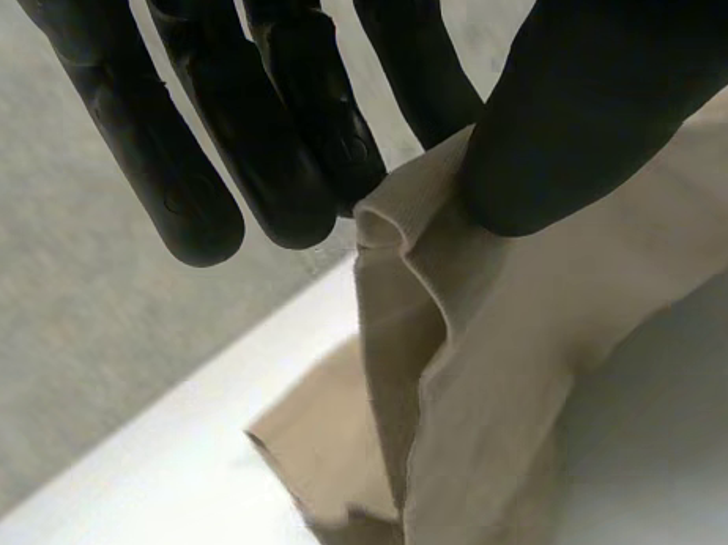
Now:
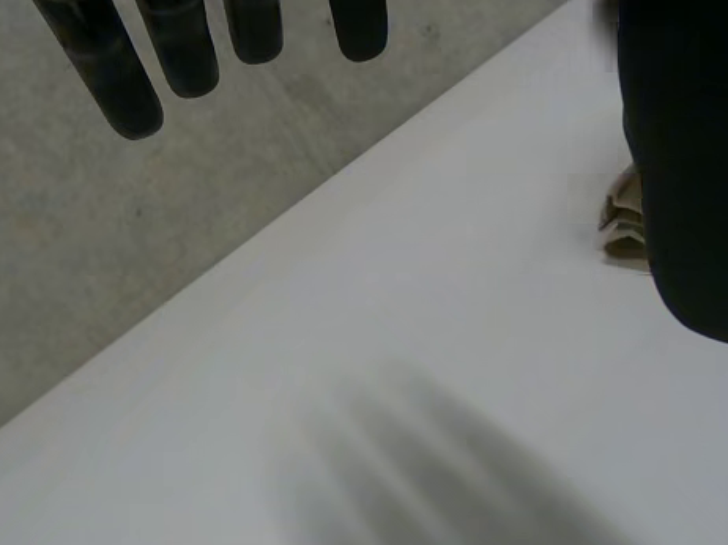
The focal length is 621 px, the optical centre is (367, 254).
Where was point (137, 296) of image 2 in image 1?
[147, 385]
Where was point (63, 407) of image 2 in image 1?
[79, 485]
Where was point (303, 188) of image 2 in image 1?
[295, 287]
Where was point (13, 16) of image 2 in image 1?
[52, 150]
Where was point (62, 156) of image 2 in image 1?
[87, 265]
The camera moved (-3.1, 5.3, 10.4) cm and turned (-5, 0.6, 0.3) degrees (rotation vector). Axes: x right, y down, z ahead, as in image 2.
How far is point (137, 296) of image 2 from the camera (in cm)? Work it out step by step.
Match in image 1: (147, 385)
Lens distortion: small
Corrected for the turn = (147, 385) rotated by (5, -0.6, -0.3) degrees = (143, 331)
Disparity in y = 331 - 296 = 35 px
Pixels from centre = 331 - 254 = 77 px
Depth = (focal length * move down - pixels from centre * move ahead) / disparity = (621 * 5.3 - 77 * 10.4) / 35 = (3291.3 - 800.8) / 35 = 2490.5 / 35 = 71.2 cm
